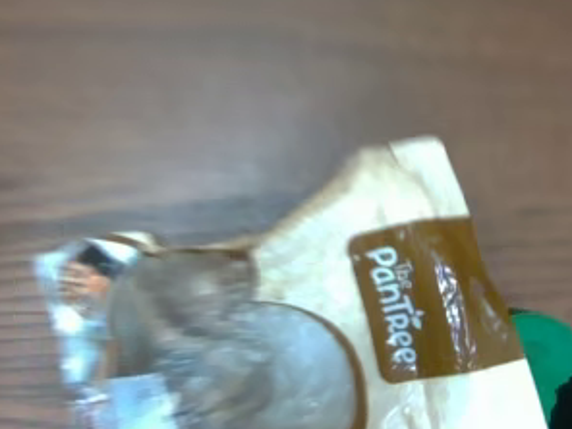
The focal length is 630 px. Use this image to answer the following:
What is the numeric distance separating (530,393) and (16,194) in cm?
27.6

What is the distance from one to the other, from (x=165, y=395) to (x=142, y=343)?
0.03 metres

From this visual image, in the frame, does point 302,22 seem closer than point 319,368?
No

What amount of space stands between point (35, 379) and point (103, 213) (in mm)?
96

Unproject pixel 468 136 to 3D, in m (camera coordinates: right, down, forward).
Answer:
(0.109, -0.047, 0.379)

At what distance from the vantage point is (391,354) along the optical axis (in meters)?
0.29

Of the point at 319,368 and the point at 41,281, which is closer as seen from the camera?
the point at 319,368

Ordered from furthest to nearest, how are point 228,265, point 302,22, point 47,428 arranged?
point 302,22 → point 47,428 → point 228,265

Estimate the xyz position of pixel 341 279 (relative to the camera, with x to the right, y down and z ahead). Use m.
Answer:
(0.026, 0.030, 0.299)

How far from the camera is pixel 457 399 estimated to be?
27.9 cm

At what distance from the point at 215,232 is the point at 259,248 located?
0.07m

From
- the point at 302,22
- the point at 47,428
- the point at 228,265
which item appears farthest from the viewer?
the point at 302,22

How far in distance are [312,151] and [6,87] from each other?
179 millimetres

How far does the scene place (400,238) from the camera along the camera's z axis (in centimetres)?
29.0

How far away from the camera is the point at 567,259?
0.38 m

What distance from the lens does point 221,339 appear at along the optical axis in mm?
300

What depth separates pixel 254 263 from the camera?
0.971 feet

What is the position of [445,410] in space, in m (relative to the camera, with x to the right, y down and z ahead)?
(0.069, 0.084, 0.280)

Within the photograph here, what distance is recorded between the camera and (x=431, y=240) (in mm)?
289

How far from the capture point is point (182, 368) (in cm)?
30.0

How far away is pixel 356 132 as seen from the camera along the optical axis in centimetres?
37.0

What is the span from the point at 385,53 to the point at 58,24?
0.636 ft

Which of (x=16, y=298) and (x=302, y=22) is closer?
(x=16, y=298)
